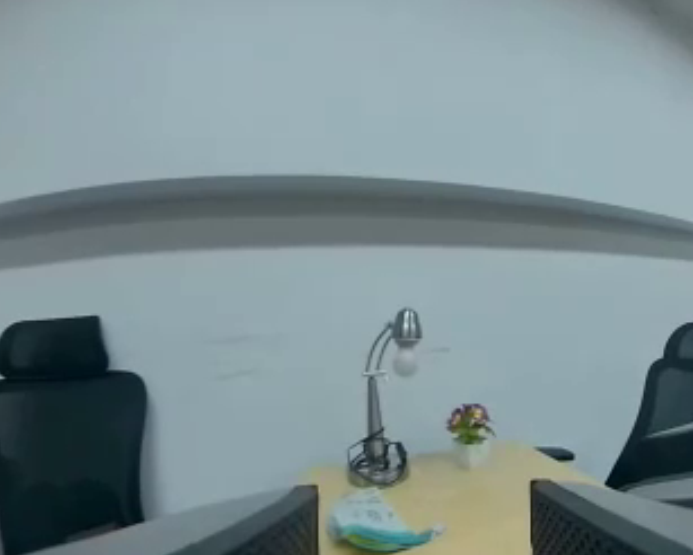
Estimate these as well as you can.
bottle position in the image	not visible
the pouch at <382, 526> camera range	44 cm
